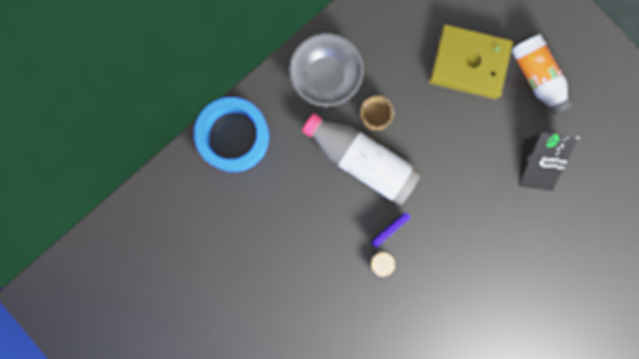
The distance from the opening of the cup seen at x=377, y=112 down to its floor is 2.9 cm.
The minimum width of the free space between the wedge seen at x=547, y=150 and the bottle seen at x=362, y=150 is 14.9 cm.
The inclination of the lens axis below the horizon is 87 degrees.
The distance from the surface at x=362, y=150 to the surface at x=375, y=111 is 8.4 cm.
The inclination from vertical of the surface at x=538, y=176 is 36 degrees.
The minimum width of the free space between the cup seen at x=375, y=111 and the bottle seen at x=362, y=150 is 1.5 cm.
